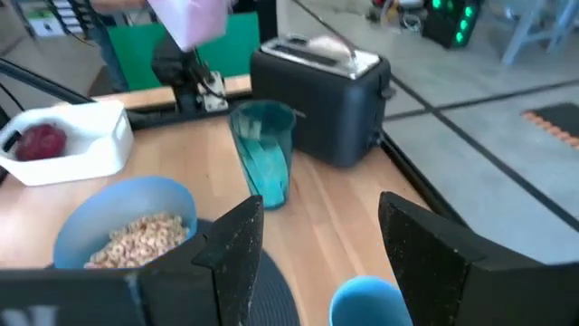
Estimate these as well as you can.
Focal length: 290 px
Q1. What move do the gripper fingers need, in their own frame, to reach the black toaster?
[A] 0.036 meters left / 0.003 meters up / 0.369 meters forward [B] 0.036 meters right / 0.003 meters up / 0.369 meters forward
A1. B

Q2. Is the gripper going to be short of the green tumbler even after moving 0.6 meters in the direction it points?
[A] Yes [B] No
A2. B

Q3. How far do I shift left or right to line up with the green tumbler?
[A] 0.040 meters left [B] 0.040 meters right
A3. A

